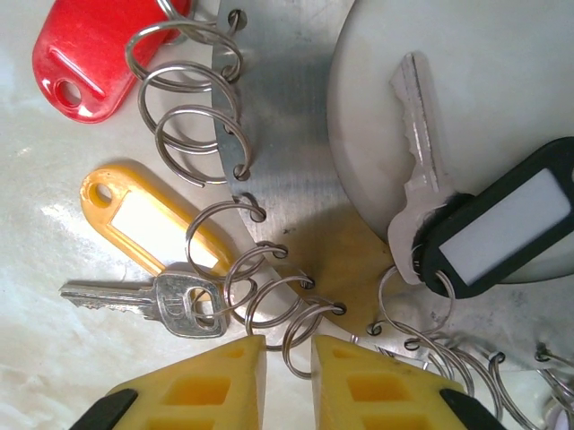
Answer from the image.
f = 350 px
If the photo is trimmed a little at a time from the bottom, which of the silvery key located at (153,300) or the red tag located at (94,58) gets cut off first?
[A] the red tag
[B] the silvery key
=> [B]
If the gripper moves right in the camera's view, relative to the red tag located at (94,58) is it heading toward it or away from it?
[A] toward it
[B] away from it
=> [B]
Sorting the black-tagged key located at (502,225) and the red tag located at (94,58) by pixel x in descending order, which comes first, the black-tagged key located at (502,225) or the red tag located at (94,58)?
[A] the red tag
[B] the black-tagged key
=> [B]
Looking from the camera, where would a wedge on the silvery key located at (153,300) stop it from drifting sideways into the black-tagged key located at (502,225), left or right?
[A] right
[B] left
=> [A]
